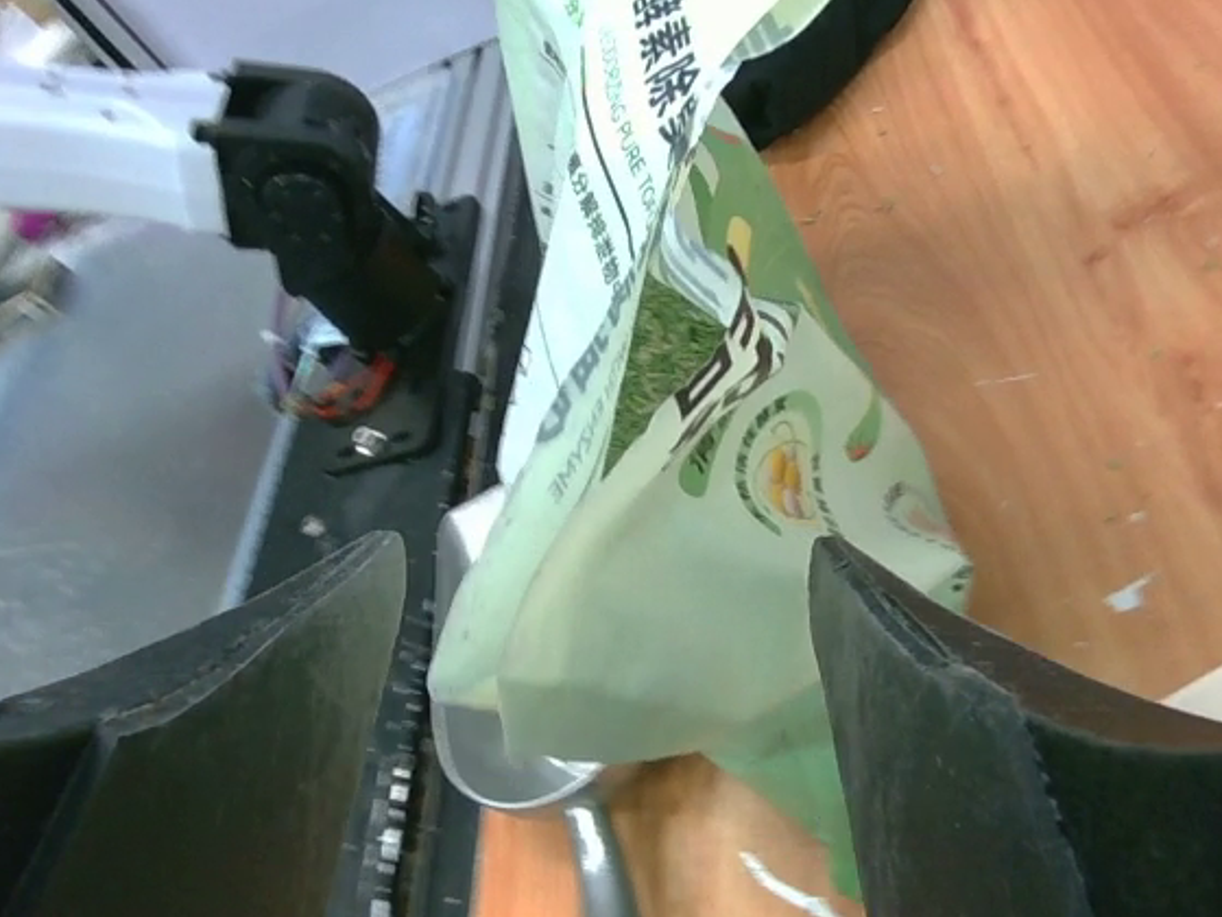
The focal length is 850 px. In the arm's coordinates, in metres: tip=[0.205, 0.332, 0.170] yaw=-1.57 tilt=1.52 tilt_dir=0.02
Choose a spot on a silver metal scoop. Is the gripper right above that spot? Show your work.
Silver metal scoop: pixel (518, 787)
Spot straight below the gripper: (798, 792)
Gap right in the picture ≈ -0.084 m
Gap up in the picture ≈ 0.003 m
Picture right, in the arm's axes = (cos(yaw), sin(yaw)) = (cos(-1.57), sin(-1.57)) = (0.001, -1.000)
Picture up, in the arm's axes = (-sin(yaw), cos(yaw)) = (1.000, 0.001)
Move = gap right × picture right + gap up × picture up = -0.084 × (0.001, -1.000) + 0.003 × (1.000, 0.001) = (0.003, 0.084) m
New position = tip + move = (0.205, 0.332) + (0.003, 0.084) = (0.208, 0.416) m
Distance to move = √(0.003² + 0.084²) = 0.084 m
Lined up (within 0.02 m)? 0.084 ≥ 0.02, so no
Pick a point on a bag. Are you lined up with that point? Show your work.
Bag: pixel (784, 426)
Spot straight below the gripper: (798, 792)
Gap right in the picture ≈ 0.030 m
Gap up in the picture ≈ 0.044 m
Picture right, in the arm's axes = (cos(yaw), sin(yaw)) = (cos(-1.57), sin(-1.57)) = (0.001, -1.000)
Picture up, in the arm's axes = (-sin(yaw), cos(yaw)) = (1.000, 0.001)
Move = gap right × picture right + gap up × picture up = 0.030 × (0.001, -1.000) + 0.044 × (1.000, 0.001) = (0.044, -0.030) m
New position = tip + move = (0.205, 0.332) + (0.044, -0.030) = (0.249, 0.302) m
Distance to move = √(0.044² + (-0.030)²) = 0.053 m
Lined up (within 0.02 m)? 0.053 ≥ 0.02, so no
